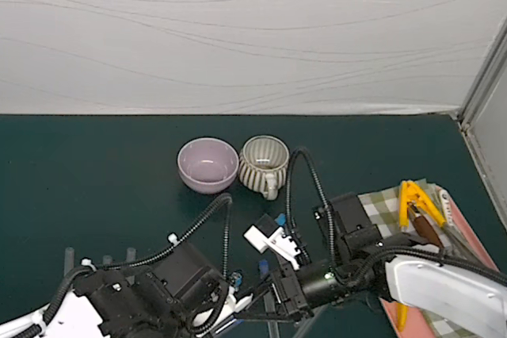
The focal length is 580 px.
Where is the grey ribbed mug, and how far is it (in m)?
(264, 160), 1.070 m
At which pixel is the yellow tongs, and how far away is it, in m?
(409, 193), 1.066 m
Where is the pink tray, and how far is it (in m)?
(422, 212), 1.060 m
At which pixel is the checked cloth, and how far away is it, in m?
(385, 203), 1.083 m
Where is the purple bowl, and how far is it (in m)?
(207, 166), 1.120 m
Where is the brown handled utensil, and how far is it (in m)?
(426, 230), 1.039 m
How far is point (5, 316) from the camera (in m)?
0.52
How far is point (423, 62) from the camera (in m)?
1.18
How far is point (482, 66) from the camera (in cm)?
118.3
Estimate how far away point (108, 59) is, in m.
1.17
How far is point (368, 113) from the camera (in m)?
1.28
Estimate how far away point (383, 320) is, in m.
0.94
